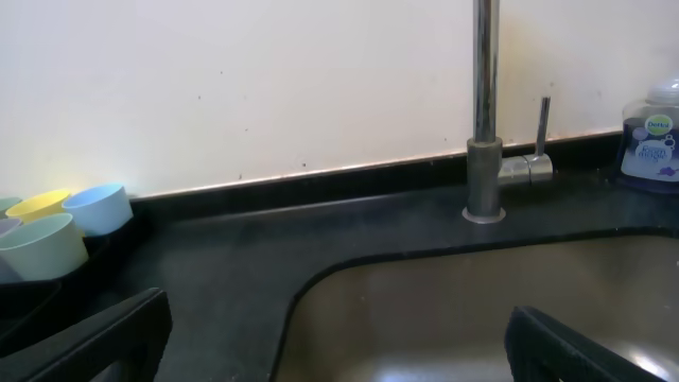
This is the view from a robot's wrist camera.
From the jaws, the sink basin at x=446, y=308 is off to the right as seen in the photo.
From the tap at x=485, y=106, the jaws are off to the left as seen in the photo.
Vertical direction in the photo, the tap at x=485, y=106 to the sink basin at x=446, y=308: down.
